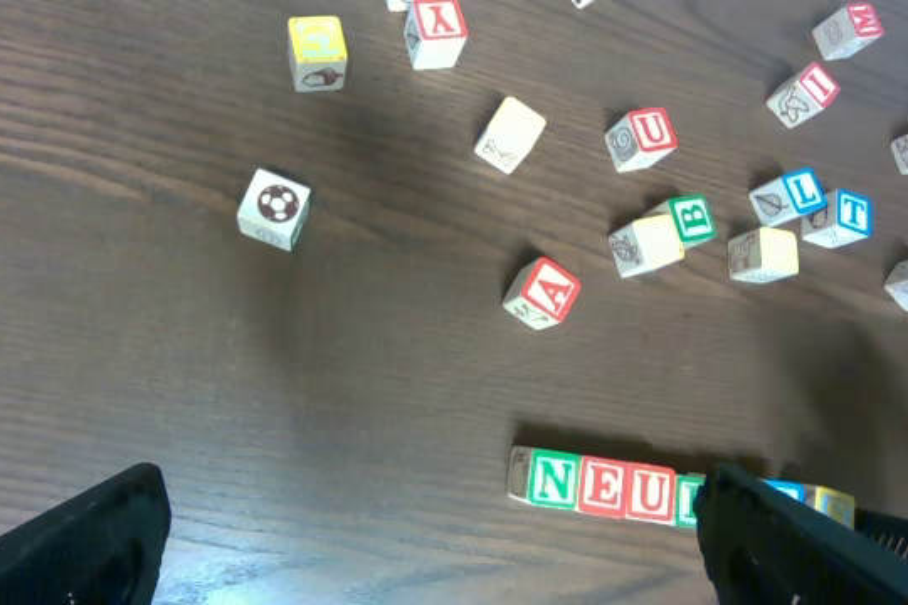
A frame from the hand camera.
- Can I get the width of the J-marked block located at column 542, row 294? In centimetres, please.
- 3.7 cm
- If you stretched a string from the J-marked block located at column 542, row 294 straight to the wooden cube located at column 643, row 136, how long would it be? In centimetres, please.
- 13.5 cm
